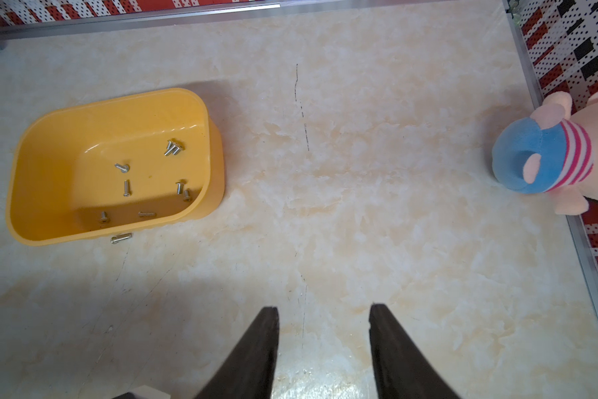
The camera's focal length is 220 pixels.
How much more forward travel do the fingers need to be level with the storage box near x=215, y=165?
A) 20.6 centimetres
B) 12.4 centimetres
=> A
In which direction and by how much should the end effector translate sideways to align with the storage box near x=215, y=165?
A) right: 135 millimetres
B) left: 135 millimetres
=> B
